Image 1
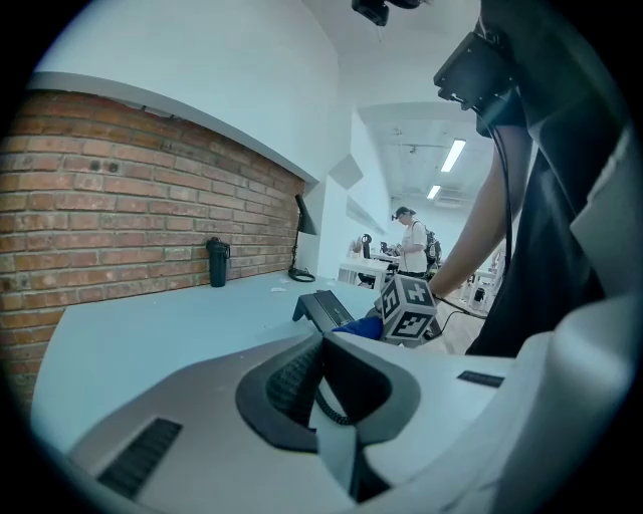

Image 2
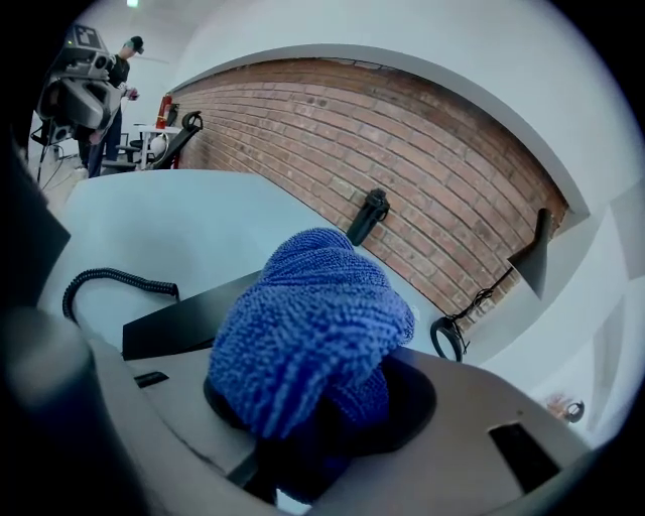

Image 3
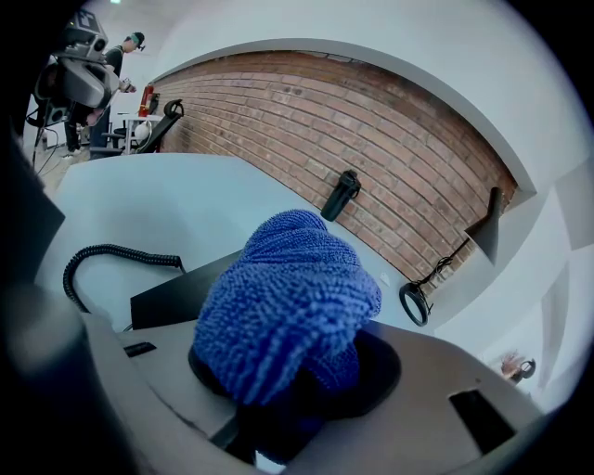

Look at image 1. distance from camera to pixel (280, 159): 71.5 cm.
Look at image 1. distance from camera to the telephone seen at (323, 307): 39.9 cm.
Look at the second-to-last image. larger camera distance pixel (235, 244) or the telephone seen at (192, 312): Pixel (235, 244).
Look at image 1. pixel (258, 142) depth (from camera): 55.6 cm.
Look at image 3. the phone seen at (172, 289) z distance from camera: 10.2 cm.
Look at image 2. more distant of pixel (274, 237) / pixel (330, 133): Pixel (330, 133).
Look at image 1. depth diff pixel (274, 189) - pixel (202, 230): 31.5 cm.
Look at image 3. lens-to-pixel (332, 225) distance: 55.5 cm.
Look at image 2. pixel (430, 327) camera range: 38.5 cm.
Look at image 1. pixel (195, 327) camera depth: 30.8 cm.
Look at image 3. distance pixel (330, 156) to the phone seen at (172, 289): 63.9 cm.
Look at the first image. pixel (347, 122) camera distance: 89.8 cm.
